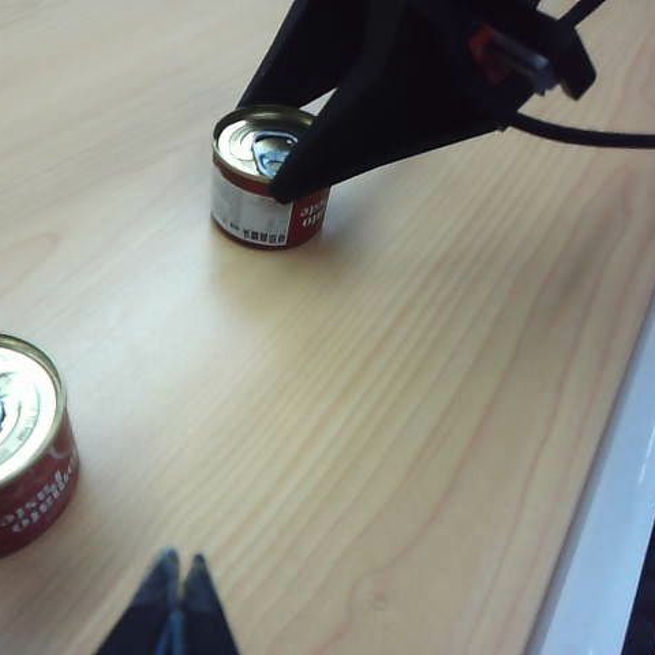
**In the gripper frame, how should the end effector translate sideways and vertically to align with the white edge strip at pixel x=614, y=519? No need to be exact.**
Shift 12 centimeters right and 7 centimeters down.

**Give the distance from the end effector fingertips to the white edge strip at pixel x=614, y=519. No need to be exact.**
Close to 16 centimeters.

